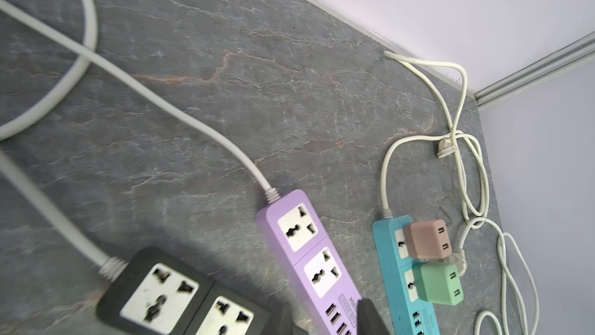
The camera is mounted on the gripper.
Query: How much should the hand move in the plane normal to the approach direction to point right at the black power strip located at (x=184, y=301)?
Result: left by 9.7 centimetres, down by 6.2 centimetres
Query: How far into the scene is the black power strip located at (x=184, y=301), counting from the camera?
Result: around 17.1 centimetres
